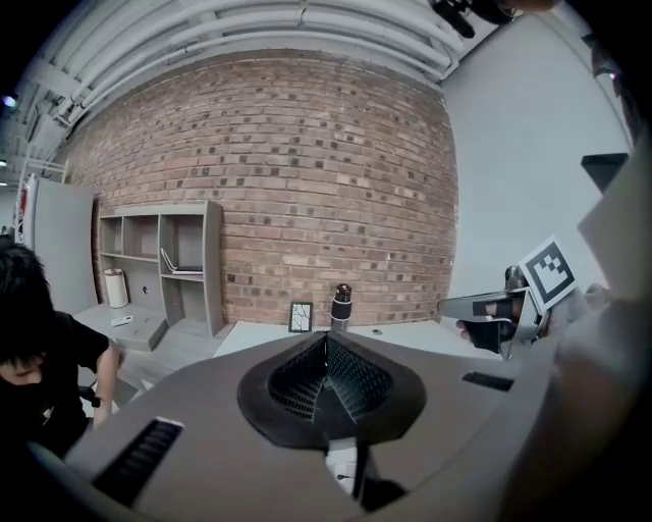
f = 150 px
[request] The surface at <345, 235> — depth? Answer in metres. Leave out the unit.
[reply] 0.728
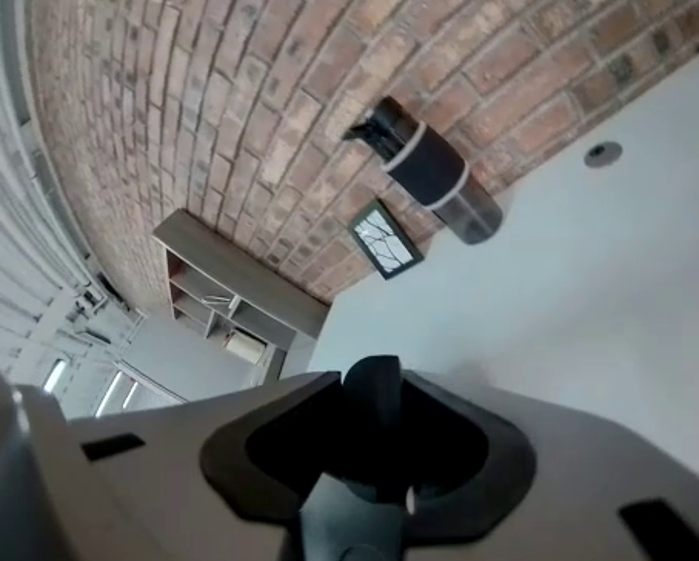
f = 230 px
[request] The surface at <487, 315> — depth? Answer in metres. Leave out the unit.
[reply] 0.265
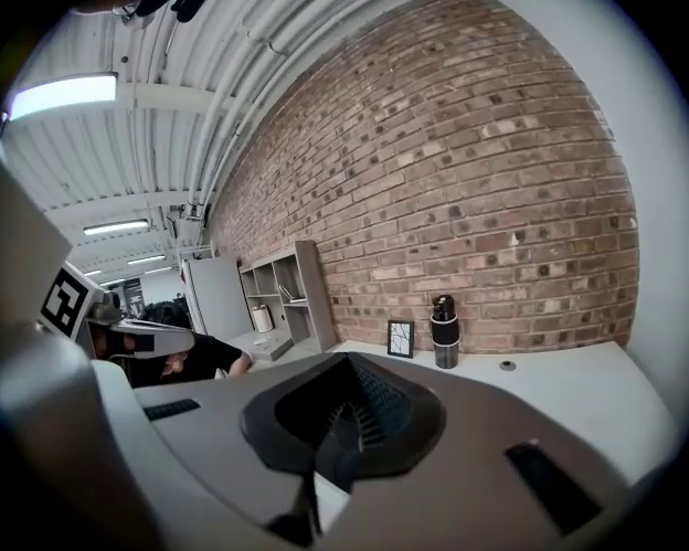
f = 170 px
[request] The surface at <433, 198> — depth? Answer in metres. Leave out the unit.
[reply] 0.497
